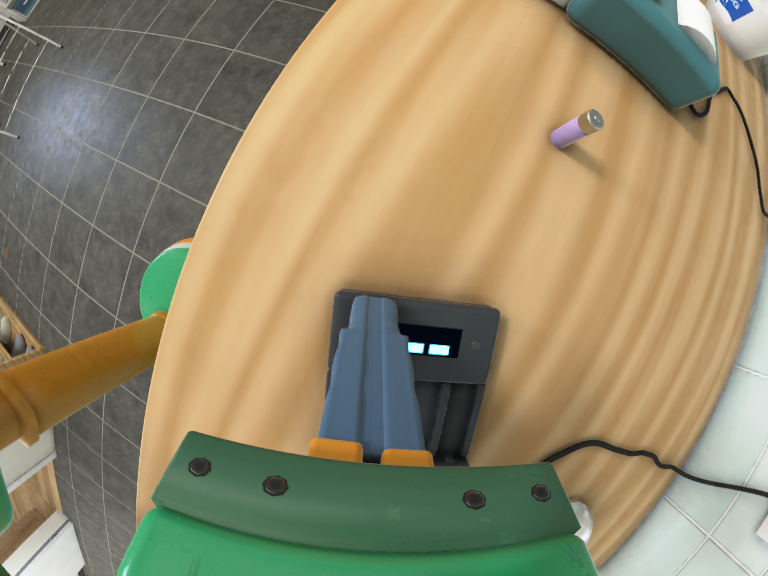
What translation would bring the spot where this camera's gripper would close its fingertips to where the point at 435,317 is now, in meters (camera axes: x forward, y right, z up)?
(0.015, 0.035, -0.005)

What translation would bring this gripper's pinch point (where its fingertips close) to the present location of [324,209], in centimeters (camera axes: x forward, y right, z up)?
(3.0, -3.2, 6.2)

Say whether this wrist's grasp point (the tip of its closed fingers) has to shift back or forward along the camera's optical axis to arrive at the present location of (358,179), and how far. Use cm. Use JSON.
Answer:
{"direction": "forward", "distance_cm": 2.9}

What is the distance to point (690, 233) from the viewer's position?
8.43 inches

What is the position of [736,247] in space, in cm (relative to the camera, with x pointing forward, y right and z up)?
(22.1, 42.6, 4.9)

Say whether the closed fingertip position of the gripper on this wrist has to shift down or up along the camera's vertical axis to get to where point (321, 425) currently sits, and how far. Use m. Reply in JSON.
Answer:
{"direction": "down", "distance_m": 0.024}

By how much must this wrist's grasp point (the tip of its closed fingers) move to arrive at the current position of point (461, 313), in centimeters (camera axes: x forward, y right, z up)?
(1.5, 5.0, -0.3)

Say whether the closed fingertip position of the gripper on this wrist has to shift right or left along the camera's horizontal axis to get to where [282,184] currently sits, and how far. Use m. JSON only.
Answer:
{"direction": "left", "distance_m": 0.060}

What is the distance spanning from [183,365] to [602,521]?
46.5 cm

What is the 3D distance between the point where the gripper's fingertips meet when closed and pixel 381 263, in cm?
4.5

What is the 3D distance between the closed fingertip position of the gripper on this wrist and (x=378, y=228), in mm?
60

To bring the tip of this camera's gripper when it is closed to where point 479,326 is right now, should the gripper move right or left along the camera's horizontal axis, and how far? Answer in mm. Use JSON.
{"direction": "right", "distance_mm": 62}

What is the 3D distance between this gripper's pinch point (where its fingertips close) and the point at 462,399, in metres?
0.088

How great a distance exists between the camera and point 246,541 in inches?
1.43

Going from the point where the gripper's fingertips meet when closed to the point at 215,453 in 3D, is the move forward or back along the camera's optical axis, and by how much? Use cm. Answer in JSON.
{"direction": "back", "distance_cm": 11.6}

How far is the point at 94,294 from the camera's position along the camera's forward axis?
40.57 inches

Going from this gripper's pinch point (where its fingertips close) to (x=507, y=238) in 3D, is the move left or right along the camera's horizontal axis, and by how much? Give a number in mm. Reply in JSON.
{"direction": "right", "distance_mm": 88}

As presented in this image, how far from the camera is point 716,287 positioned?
0.224 metres

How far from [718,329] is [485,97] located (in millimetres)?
369

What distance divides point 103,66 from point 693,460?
2329mm
